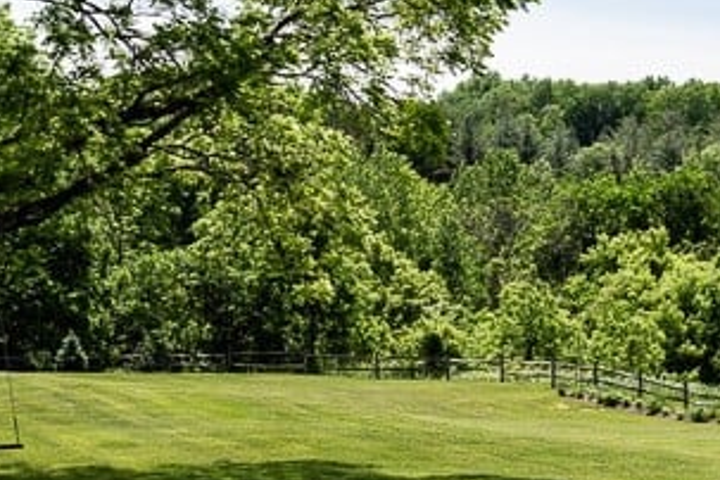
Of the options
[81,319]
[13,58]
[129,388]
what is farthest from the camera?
[81,319]

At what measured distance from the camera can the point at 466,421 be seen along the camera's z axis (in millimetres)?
47300

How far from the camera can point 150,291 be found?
81.3 m

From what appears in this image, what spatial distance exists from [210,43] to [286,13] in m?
1.86

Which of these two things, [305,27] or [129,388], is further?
[129,388]

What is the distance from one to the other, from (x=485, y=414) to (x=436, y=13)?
27644 mm

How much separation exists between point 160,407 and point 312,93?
20965mm

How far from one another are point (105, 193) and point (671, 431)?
72.5ft

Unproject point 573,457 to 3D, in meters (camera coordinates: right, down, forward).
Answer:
(4.16, 4.24, 32.77)

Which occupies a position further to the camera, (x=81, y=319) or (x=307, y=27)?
(x=81, y=319)

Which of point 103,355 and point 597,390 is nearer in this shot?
point 597,390

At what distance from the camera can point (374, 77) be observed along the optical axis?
87.0 ft

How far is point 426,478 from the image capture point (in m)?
29.3

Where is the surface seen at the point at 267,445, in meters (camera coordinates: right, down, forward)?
(-1.91, 4.29, 35.80)

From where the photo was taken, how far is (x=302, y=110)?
26.6m

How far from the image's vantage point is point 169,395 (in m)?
49.9

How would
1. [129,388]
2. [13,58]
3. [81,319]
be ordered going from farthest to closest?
[81,319], [129,388], [13,58]

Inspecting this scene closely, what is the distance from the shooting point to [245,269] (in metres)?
77.3

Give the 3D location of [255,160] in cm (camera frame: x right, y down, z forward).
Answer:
(-168, -129, 2763)

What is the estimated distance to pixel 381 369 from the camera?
7564 cm

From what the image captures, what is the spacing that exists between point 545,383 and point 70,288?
21211 mm

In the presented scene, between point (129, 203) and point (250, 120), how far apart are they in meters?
3.49

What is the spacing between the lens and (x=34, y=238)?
2917 cm
